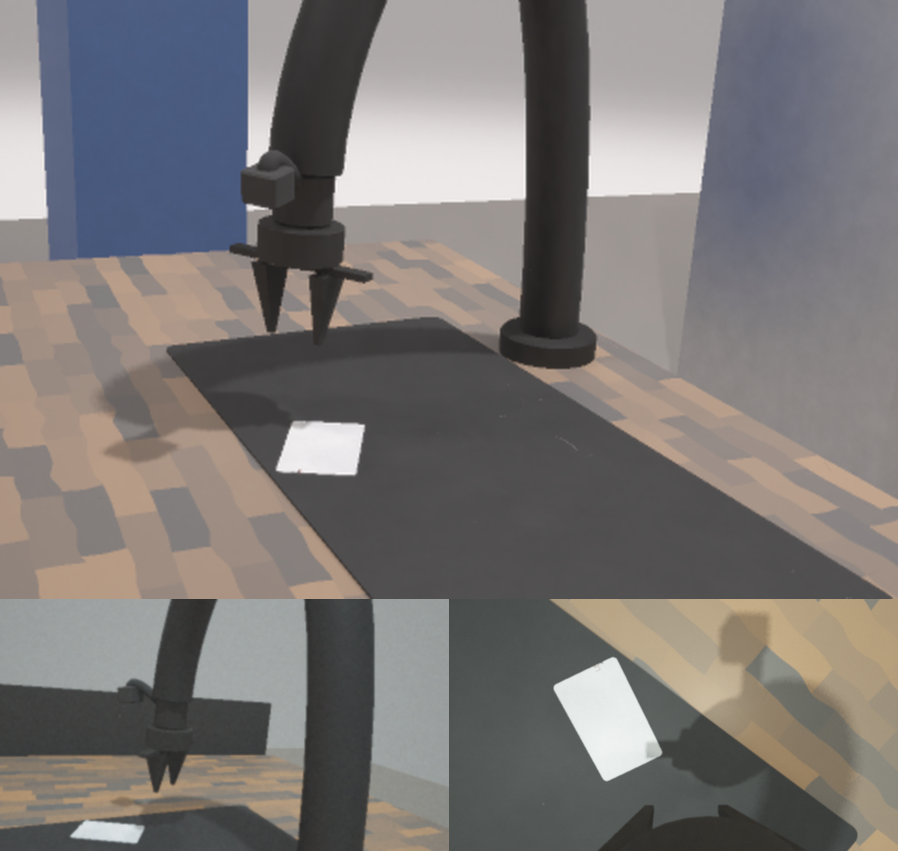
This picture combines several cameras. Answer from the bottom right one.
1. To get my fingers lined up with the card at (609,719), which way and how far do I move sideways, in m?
0.058m to the left.
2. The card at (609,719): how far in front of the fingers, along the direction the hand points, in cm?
Approx. 5.7cm.
